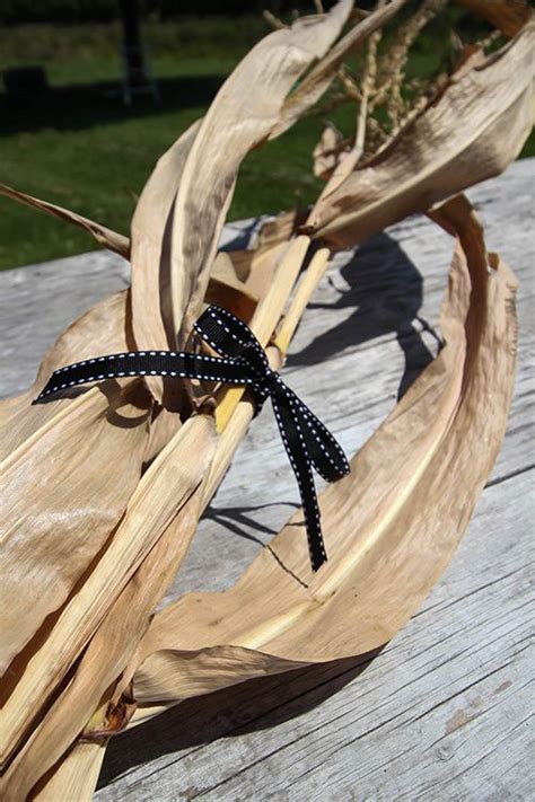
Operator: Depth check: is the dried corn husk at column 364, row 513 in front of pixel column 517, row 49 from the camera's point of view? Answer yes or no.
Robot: Yes.
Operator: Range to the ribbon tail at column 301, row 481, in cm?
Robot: 64.9 cm.
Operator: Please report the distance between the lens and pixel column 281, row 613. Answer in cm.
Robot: 61.3 cm.
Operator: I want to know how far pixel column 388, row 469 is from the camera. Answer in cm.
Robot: 70.3 cm.
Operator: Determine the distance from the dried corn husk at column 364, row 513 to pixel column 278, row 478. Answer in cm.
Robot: 7.4 cm.
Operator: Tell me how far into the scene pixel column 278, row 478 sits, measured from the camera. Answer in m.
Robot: 0.736 m.
